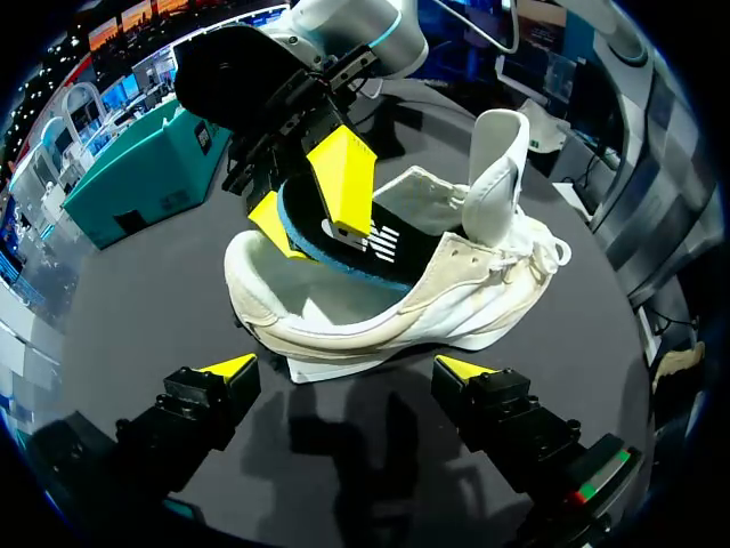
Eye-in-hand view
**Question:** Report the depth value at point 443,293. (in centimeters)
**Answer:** Looks like 11.8 cm.

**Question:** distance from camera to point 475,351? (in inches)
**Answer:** Approximately 7.3 in.

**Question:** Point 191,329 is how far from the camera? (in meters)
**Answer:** The depth is 0.201 m.

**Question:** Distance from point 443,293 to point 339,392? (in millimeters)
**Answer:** It comes to 116 mm.

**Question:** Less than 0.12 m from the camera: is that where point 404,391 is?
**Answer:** no

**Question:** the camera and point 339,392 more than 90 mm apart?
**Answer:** yes

